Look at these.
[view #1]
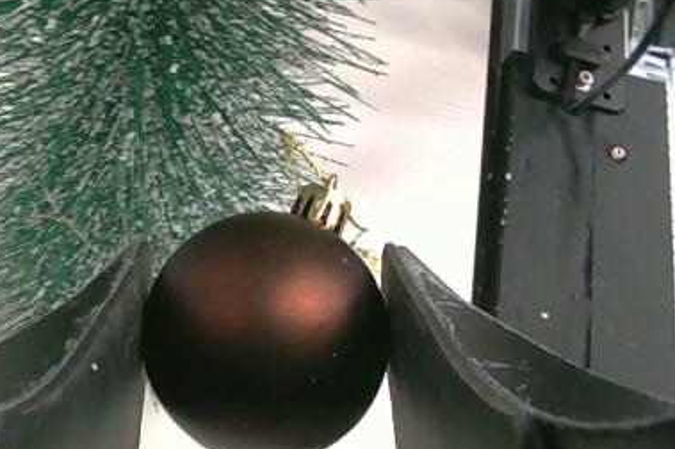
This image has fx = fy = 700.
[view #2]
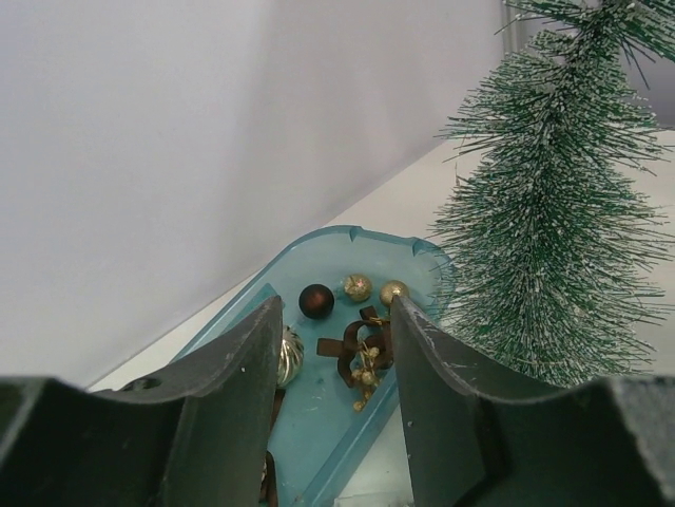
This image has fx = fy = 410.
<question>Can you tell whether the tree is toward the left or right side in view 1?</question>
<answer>Left</answer>
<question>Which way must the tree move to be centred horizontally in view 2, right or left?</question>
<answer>Left</answer>
